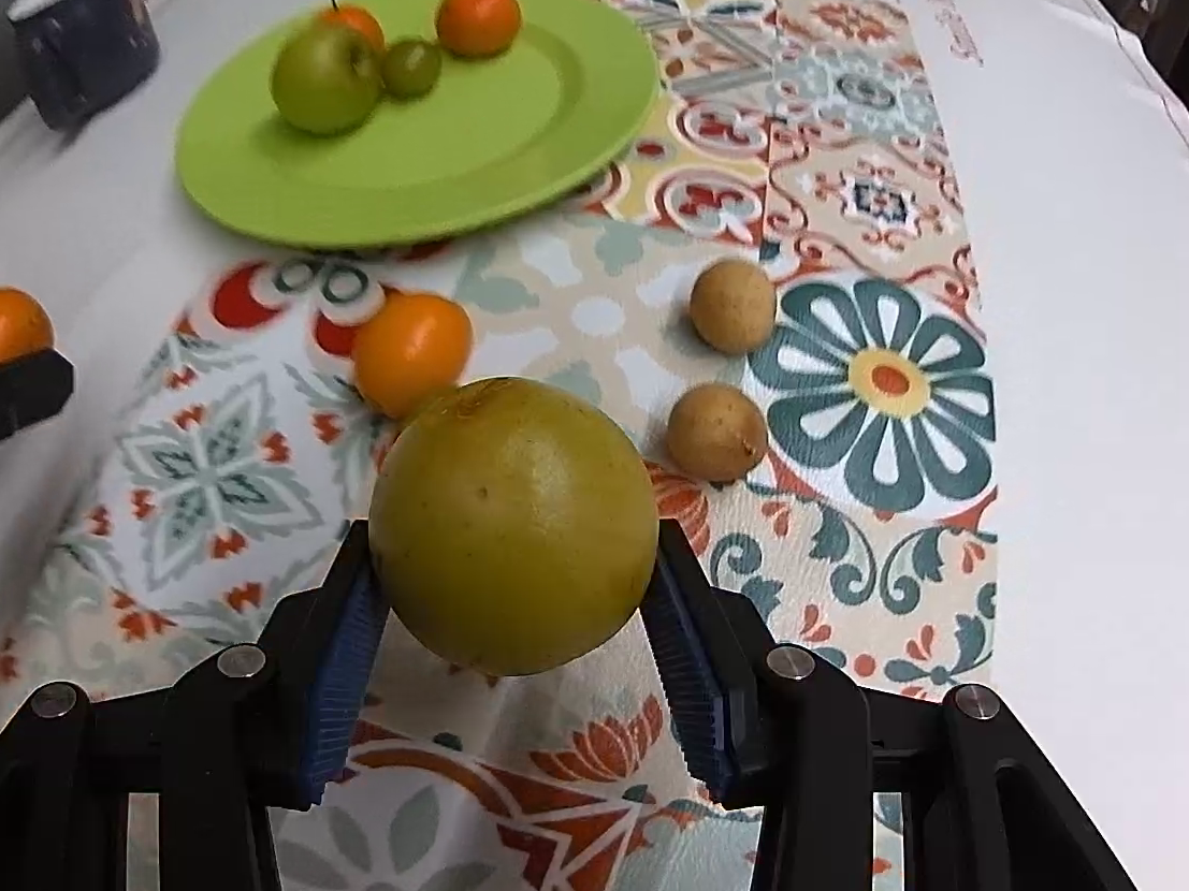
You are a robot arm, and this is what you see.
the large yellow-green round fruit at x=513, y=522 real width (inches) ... 1.7
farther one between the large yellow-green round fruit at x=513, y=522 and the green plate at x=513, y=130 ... green plate
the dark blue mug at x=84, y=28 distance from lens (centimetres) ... 28.9
